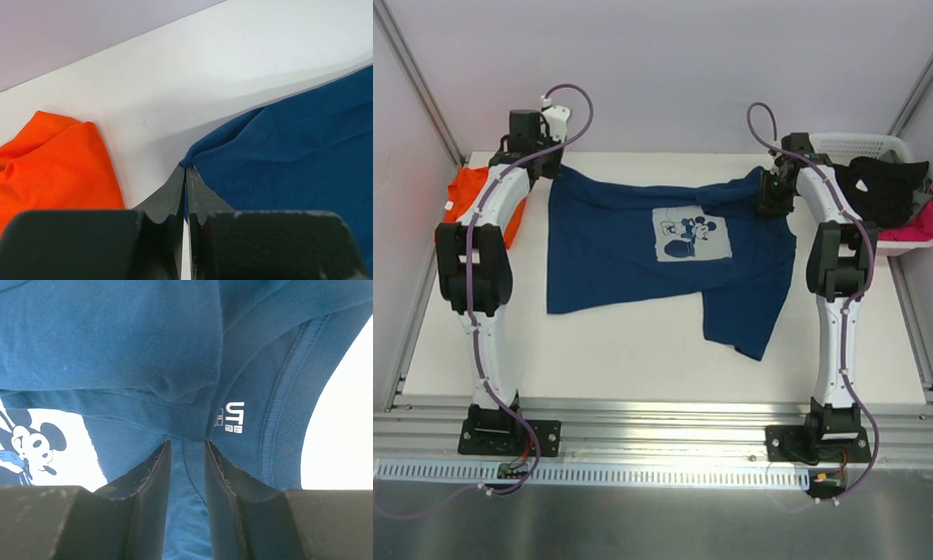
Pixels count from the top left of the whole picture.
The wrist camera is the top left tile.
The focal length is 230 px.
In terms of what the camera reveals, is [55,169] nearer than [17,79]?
Yes

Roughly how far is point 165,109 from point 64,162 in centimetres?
13.8

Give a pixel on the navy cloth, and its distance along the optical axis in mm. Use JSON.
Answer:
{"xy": [291, 157], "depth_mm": 260}

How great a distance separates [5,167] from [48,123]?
8.5 cm

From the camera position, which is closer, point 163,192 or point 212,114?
point 163,192

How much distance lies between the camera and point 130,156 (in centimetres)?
29.1

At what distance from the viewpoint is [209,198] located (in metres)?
0.090

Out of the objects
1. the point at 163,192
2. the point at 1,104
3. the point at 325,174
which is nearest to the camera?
the point at 163,192

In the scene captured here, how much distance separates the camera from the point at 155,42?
0.294 meters

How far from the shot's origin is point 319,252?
0.030m

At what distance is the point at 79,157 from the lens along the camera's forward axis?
267mm

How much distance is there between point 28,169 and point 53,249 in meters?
0.312

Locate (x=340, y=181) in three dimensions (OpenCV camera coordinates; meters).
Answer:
(0.171, 0.042, 0.254)

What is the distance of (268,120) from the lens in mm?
257

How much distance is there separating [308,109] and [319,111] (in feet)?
0.035

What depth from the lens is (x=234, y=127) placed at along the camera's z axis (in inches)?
10.08

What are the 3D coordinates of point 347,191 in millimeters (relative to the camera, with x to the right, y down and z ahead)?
(178, 53, 253)

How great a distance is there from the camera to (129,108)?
0.294 m
